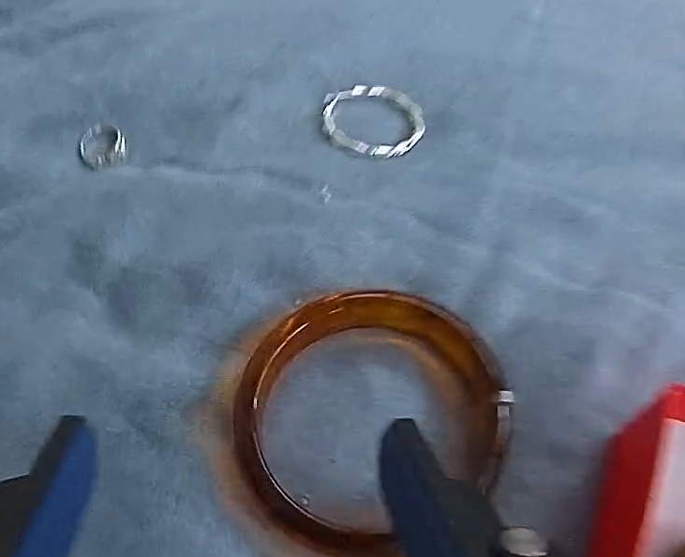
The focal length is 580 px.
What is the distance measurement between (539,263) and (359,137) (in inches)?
3.25

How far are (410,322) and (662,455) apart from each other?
8.2 centimetres

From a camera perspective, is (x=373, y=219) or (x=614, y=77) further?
(x=614, y=77)

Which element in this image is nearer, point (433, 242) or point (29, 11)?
point (433, 242)

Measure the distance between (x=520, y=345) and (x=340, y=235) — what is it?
0.222 feet

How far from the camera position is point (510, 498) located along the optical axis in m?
0.144

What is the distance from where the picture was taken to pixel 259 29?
0.848 feet

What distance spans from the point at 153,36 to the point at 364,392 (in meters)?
0.205

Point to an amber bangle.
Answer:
(375, 307)

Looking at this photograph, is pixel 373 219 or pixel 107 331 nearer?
pixel 107 331

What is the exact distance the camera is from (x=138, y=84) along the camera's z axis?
0.236m

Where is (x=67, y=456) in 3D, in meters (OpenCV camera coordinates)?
(-0.050, 0.033, 0.094)

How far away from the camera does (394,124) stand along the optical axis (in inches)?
8.76

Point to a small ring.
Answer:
[103, 147]

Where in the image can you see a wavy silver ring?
(333,128)

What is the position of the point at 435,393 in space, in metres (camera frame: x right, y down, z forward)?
(0.027, 0.032, 0.161)

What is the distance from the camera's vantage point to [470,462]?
149 millimetres

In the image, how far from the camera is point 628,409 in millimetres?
159

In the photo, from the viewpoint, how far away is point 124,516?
0.458ft

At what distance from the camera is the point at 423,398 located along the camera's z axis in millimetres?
160
